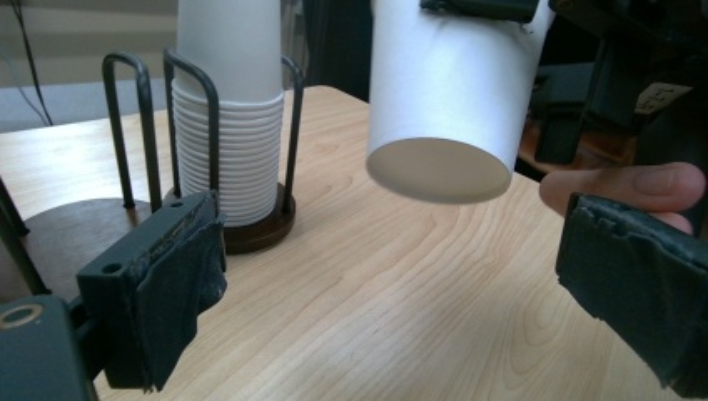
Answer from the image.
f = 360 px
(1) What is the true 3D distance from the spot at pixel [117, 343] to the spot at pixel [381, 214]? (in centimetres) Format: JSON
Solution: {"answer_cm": 30.0}
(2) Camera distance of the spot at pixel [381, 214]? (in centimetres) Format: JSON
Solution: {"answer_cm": 35.2}
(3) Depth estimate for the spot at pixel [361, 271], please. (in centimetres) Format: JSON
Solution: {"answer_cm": 28.2}
